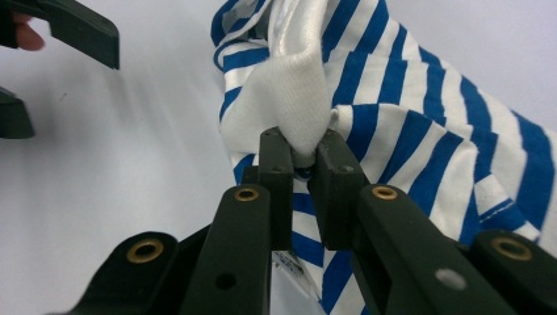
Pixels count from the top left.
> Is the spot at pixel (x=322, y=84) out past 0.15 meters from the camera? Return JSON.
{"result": false}
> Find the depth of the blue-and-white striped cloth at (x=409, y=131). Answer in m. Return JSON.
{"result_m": 0.096}
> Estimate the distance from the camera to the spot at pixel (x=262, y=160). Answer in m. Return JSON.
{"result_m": 0.085}
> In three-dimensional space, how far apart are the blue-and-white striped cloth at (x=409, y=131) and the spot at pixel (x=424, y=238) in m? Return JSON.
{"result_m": 0.048}
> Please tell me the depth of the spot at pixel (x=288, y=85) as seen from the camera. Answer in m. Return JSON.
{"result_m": 0.092}
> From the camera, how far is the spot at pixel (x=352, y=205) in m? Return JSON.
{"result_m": 0.081}
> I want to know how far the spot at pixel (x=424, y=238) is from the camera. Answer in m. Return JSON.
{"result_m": 0.058}
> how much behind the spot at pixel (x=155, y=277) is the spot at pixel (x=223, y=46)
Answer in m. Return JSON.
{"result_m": 0.117}
